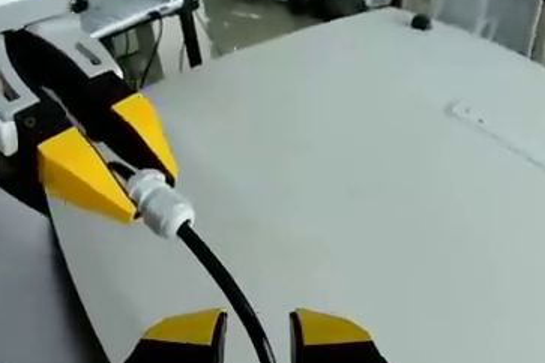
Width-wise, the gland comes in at 1.7 centimeters.
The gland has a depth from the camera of 11.4 centimeters.
